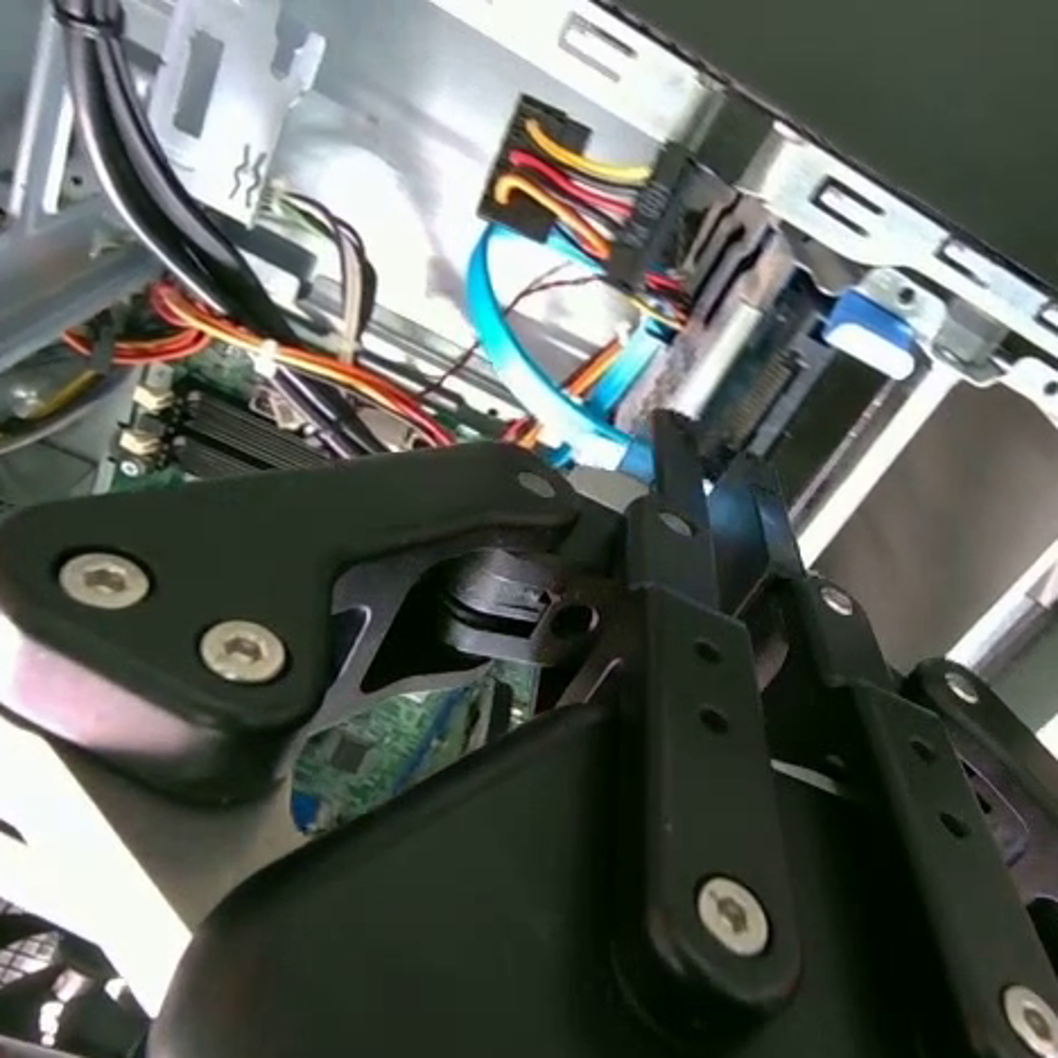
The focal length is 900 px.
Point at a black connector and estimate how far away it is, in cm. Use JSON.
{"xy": [645, 238], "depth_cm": 14.1}
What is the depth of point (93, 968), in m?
0.339
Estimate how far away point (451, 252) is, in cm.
31.8
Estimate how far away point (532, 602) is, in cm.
11.1
